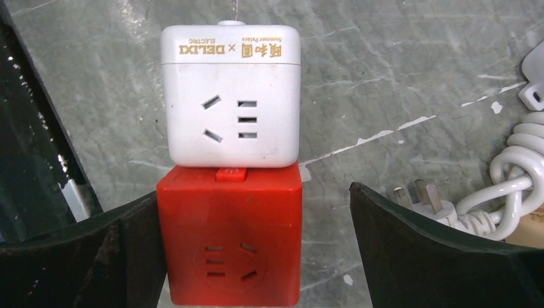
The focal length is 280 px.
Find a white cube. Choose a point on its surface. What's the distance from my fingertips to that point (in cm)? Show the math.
Where the fingertips would meet: pixel (266, 187), depth ≈ 14.9 cm
White cube: pixel (231, 97), depth ≈ 11.0 cm
Ahead = object depth - fingertip depth = 11.0 - 14.9 = -3.9 cm
Right of the fingertips ≈ -1.2 cm
Down from the fingertips ≈ -4.1 cm
Distance = √(ahead² + right² + down²) = √((-3.9)² + (-1.2)² + (-4.1)²) = 5.8 cm
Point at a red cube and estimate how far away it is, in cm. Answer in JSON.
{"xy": [229, 250], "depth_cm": 11.2}
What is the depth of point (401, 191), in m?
0.173
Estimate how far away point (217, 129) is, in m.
0.112
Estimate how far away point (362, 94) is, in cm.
16.8
